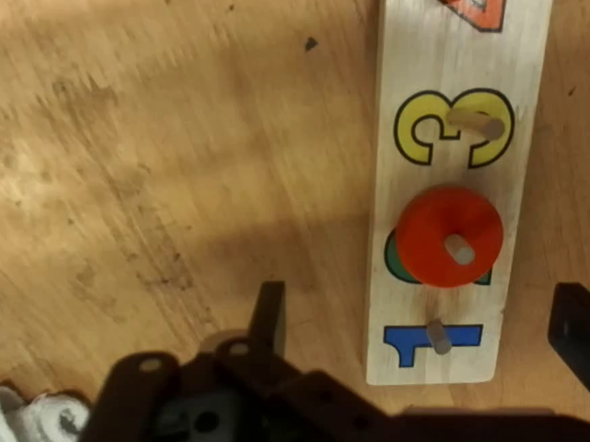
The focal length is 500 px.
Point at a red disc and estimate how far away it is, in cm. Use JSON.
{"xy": [449, 210], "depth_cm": 16.7}
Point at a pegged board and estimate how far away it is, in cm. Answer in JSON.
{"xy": [461, 42], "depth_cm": 16.0}
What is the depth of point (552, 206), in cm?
19.3
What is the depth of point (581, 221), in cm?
19.6
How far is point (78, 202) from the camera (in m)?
0.179
